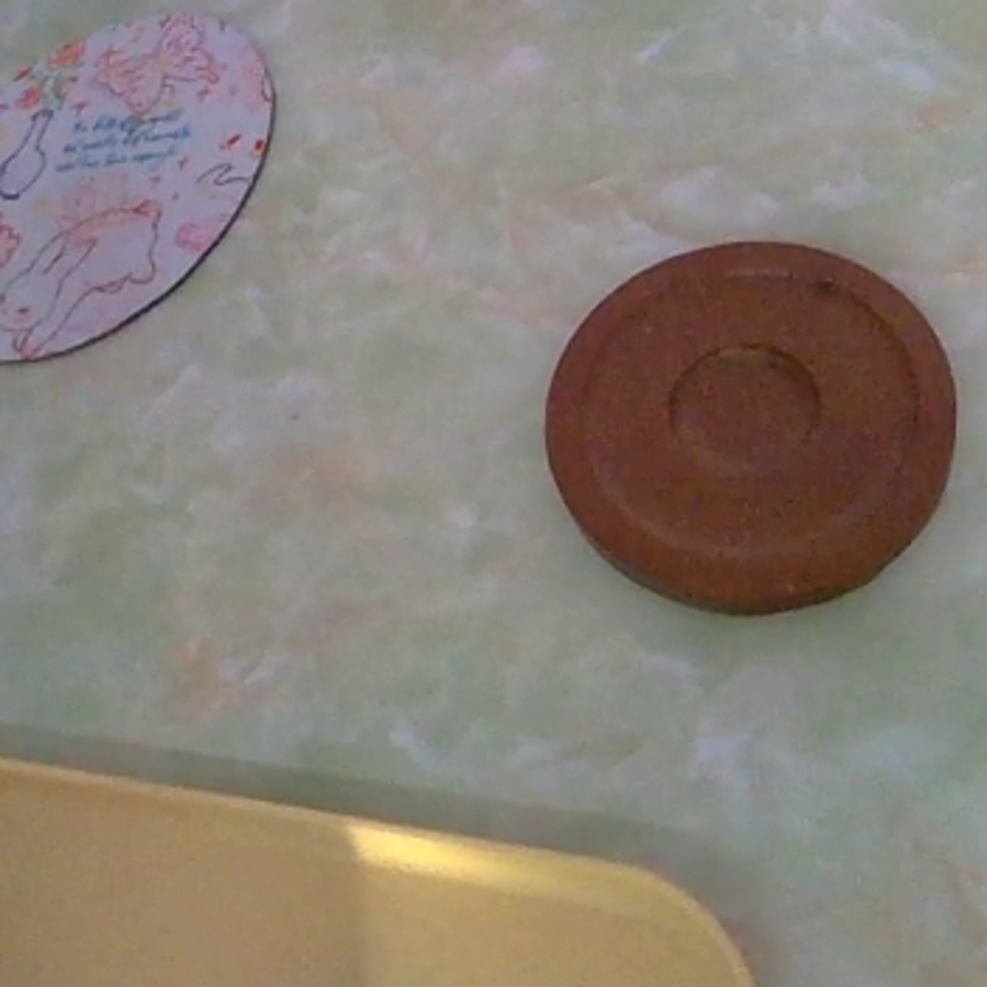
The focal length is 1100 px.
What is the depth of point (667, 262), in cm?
32.8
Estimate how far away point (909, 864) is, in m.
0.238
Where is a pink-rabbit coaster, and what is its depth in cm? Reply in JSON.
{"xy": [108, 167], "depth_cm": 45.2}
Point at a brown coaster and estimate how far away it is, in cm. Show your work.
Location: (752, 406)
Edge pixels: (546, 427), (954, 427)
Size in the image = 954 - 546 = 408 px
Real size ~ 10.7 cm
Distance from the camera = focal length * real size / size in the image = 1100 * 10.7 / 408 = 28.8 cm
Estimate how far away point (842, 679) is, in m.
0.262
